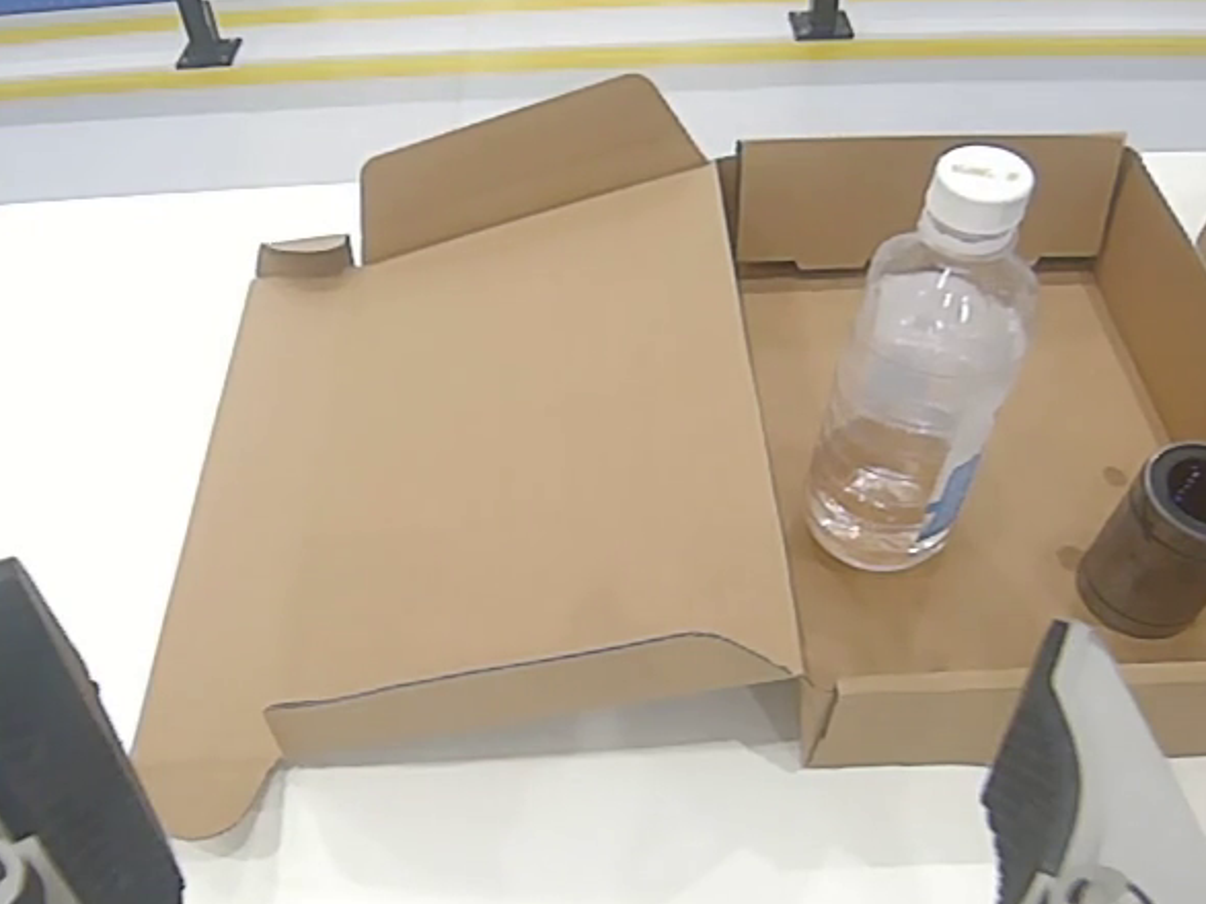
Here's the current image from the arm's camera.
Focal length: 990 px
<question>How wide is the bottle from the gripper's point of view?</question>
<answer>5.7 cm</answer>
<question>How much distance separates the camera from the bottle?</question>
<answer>32.5 cm</answer>
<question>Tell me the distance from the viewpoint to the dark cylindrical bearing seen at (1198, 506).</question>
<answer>38.4 cm</answer>
